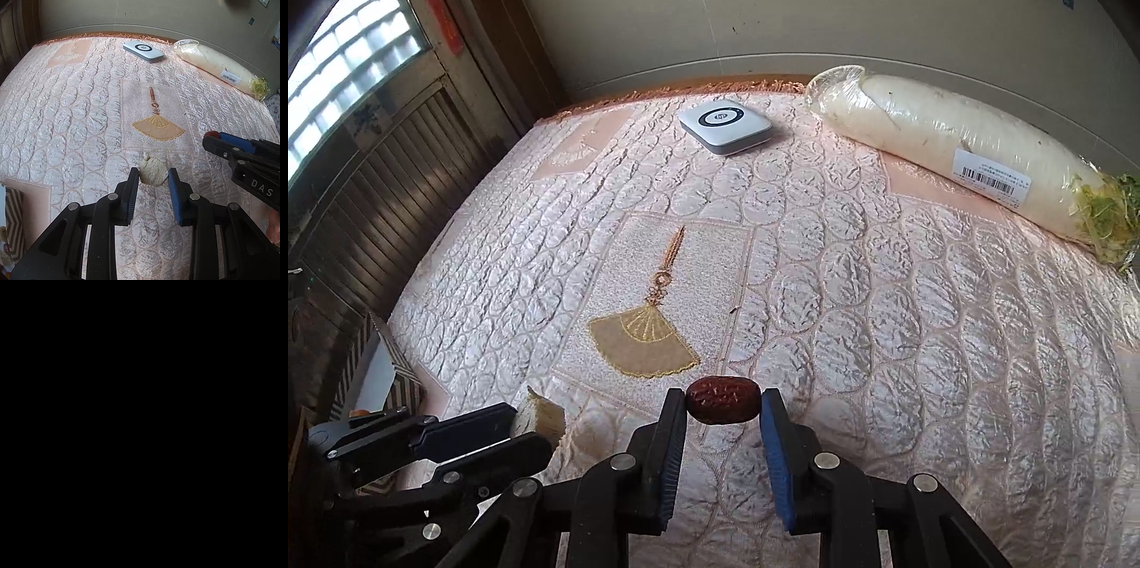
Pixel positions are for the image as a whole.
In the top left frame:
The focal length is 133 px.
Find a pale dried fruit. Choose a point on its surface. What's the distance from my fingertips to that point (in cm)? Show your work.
Where the fingertips would meet: pixel (152, 175), depth ≈ 13.1 cm
Pale dried fruit: pixel (153, 173), depth ≈ 12.2 cm
Forward = object depth - fingertip depth = 12.2 - 13.1 = -0.9 cm
Right of the fingertips ≈ 0.1 cm
Down from the fingertips ≈ -0.4 cm
Total distance = √(forward² + right² + down²) = √((-0.9)² + 0.1² + (-0.4)²) = 1.0 cm
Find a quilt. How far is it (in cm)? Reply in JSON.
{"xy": [68, 108], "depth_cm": 16.9}
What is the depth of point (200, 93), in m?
0.25
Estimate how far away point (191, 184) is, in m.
0.16
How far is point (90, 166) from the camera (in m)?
0.14
